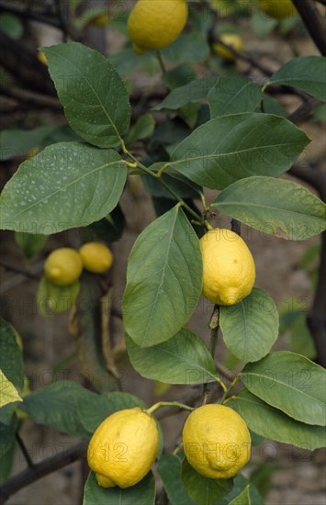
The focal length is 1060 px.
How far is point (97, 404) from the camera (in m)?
1.063
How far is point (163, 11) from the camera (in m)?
1.106
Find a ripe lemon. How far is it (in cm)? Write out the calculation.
Pixel: (123, 448)
Edges: (103, 487), (143, 411)
Size in pixels = √((143 − 103)² + (487 − 411)²) = 86 px
Physical size ≈ 7.2 cm
Distance from the camera = focal length × physical size / size in pixels = 1060 × 7.2 / 86 = 88.7 cm
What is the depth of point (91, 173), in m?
0.906
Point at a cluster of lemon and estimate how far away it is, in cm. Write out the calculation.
Pixel: (142, 439)
Edges: (87, 452), (249, 437)
Size in pixels = √((249 − 87)² + (452 − 437)²) = 163 px
Physical size ≈ 13.4 cm
Distance from the camera = focal length × physical size / size in pixels = 1060 × 13.4 / 163 = 87.1 cm
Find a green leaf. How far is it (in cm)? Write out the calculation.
Pixel: (162, 280)
Edges: (147, 346), (178, 205)
Size in pixels = √((178 − 147)² + (346 − 205)²) = 144 px
Physical size ≈ 12.1 cm
Distance from the camera = focal length × physical size / size in pixels = 1060 × 12.1 / 144 = 89.1 cm
